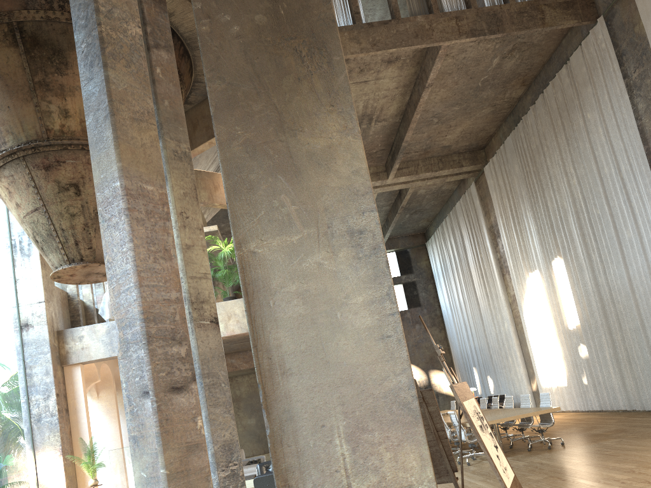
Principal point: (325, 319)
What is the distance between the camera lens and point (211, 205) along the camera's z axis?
10.6 meters

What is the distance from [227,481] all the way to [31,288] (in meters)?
7.84

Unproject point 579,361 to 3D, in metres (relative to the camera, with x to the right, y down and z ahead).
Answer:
(7.11, 1.17, 15.64)

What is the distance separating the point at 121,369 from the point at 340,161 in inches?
86.2

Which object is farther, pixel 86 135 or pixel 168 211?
pixel 86 135

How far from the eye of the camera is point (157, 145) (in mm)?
3570

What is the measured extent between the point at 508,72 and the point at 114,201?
1448 cm

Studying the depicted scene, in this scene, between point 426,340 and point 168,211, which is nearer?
point 168,211

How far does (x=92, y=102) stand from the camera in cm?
352

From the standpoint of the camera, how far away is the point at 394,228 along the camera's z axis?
27.0m

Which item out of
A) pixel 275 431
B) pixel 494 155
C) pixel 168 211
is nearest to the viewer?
pixel 168 211

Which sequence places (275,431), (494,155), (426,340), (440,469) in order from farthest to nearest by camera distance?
(426,340), (494,155), (440,469), (275,431)

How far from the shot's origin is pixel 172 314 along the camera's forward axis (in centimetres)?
334

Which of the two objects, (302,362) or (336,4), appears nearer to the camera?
(302,362)

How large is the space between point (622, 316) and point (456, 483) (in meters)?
9.46

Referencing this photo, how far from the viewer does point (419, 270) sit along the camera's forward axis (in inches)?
1131

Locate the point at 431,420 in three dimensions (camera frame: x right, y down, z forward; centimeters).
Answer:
(114, 108, 596)

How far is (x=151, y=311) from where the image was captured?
10.6 ft

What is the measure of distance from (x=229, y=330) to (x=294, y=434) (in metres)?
7.59

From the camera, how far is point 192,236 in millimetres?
5284

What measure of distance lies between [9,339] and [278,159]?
5685cm

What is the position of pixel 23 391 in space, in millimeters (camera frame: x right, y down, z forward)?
(-20613, 4927, 38096)

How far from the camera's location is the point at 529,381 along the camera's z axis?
63.9 feet
